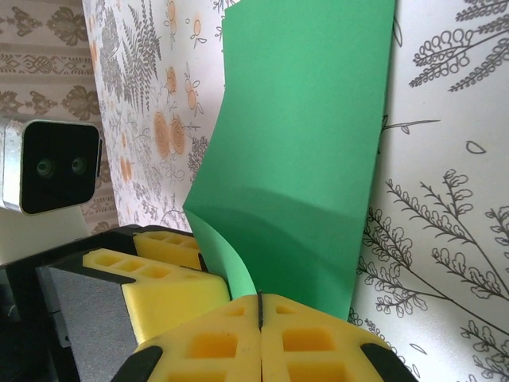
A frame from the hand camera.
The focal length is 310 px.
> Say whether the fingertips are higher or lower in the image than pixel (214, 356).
Higher.
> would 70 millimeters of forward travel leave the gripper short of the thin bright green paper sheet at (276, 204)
No.
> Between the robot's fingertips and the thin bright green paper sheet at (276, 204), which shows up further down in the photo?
The robot's fingertips.
